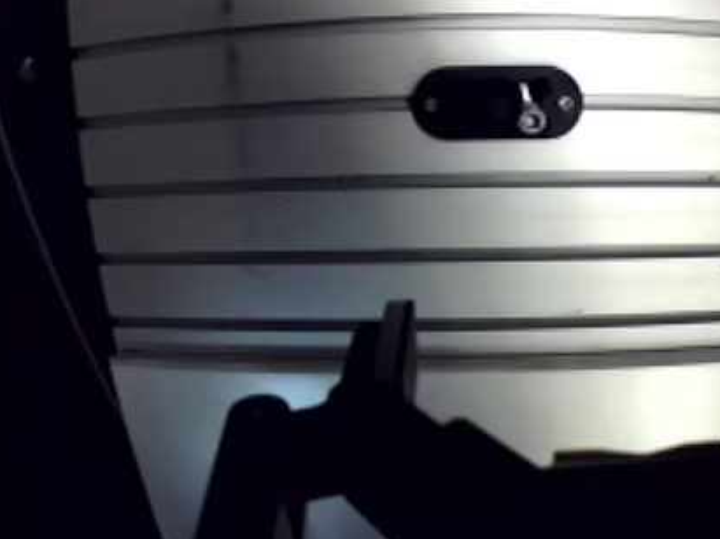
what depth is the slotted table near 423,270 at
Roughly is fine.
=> 18 inches, roughly.
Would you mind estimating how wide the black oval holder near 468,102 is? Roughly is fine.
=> Around 2 inches across.
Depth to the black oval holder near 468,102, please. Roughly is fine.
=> Estimated at 16 inches.
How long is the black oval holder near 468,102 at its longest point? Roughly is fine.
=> 4 inches.
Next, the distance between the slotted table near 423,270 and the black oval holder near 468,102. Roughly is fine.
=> My estimate is 5 inches.
